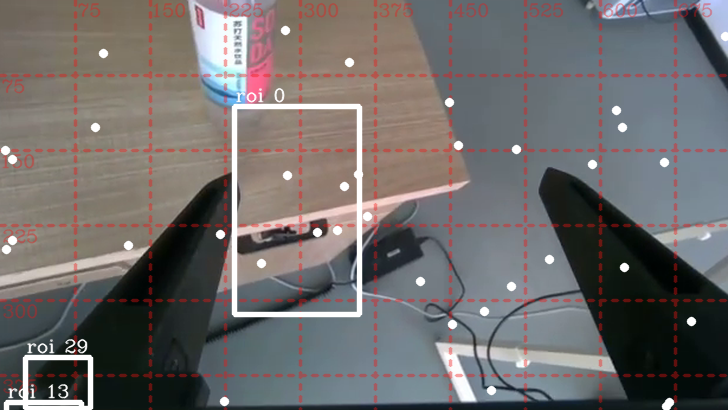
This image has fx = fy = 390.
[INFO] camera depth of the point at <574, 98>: 1.63 m.
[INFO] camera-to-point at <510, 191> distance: 1.39 m.
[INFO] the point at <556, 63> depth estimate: 1.67 m.
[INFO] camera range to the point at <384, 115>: 0.41 m.
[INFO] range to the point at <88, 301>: 0.87 m.
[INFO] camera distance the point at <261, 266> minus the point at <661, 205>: -0.95 m.
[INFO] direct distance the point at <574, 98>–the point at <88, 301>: 1.84 m.
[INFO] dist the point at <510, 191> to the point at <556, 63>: 0.71 m.
